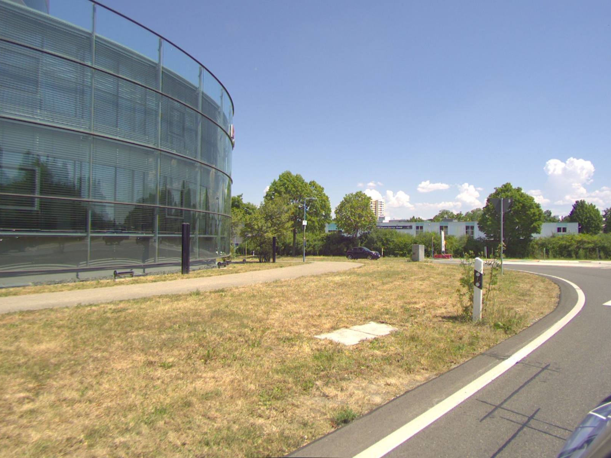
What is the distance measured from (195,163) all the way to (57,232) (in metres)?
6.69

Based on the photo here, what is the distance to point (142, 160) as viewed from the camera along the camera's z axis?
14441mm

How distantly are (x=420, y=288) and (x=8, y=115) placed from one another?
12.6 m

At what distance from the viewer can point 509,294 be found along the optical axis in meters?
9.13

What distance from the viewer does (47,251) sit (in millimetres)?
12212

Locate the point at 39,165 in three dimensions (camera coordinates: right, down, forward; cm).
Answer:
(-967, -223, 1355)

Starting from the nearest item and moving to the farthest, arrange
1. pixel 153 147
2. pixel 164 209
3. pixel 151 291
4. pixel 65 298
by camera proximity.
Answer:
pixel 65 298 → pixel 151 291 → pixel 153 147 → pixel 164 209

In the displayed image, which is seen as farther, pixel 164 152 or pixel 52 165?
pixel 164 152

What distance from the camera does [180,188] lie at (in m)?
16.6

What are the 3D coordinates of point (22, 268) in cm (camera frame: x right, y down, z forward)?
(-838, 112, 1104)

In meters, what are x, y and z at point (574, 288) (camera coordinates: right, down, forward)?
(6.96, 1.47, 10.00)

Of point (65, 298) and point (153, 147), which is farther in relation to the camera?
point (153, 147)

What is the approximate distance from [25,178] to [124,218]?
3.26 metres

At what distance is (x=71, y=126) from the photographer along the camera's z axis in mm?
12180

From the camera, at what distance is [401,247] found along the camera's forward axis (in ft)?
221

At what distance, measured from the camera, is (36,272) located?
472 inches

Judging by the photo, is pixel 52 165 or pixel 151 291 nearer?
pixel 151 291

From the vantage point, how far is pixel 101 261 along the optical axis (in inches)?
534

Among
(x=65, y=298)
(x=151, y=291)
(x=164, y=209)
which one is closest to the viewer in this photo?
(x=65, y=298)

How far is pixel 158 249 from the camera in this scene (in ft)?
51.9

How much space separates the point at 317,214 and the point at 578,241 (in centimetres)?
3866

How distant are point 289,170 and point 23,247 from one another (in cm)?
5234

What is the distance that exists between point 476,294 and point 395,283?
2.22 meters
